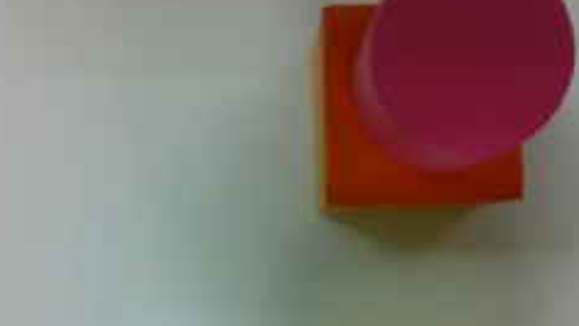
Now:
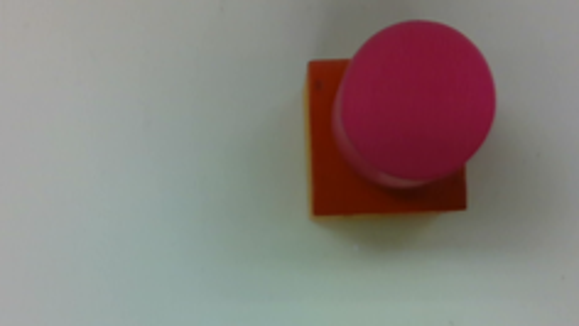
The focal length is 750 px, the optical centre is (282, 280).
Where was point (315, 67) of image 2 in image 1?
[331, 14]
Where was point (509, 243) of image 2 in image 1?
[565, 244]
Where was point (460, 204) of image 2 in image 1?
[514, 192]
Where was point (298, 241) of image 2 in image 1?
[305, 237]
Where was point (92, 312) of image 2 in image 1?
[50, 320]
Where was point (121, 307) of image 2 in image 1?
[87, 315]
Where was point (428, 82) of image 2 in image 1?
[486, 26]
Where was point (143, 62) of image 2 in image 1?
[117, 12]
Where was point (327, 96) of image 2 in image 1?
[347, 52]
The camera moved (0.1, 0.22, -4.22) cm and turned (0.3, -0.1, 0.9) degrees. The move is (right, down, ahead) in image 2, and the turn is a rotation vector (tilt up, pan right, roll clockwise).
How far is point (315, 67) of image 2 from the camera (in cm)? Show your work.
In image 1: (331, 14)
Lens distortion: small
With the camera's turn undone = (331, 14) rotated by (-0.3, 0.1, -0.9) degrees = (328, 18)
Disparity in y = 18 - 67 = -49 px
Pixels from centre = 18 - 280 = -262 px
Depth = (focal length * move down - pixels from centre * move ahead) / disparity = (750 * 0.22 - (-262) * (-4.22)) / (-49) = (165 - 1105.64) / (-49) = -940.64 / (-49) = 19.2 cm
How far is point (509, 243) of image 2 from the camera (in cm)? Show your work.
In image 1: (565, 244)
Lens distortion: small
With the camera's turn undone = (565, 244) rotated by (-0.3, 0.1, -0.9) degrees = (566, 243)
Disparity in x = 566 - 509 = 57 px
Pixels from centre = 566 - 282 = 284 px
Depth = (focal length * move right - pixels from centre * move ahead) / disparity = (750 * 0.1 - 284 * (-4.22)) / 57 = (75 - (-1198.48)) / 57 = 1273.48 / 57 = 22.3 cm
